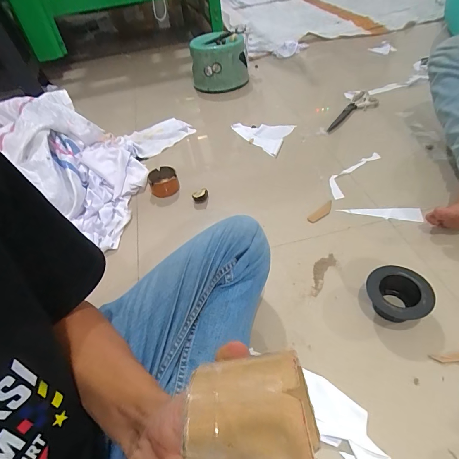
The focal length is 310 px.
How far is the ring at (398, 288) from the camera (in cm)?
56.9
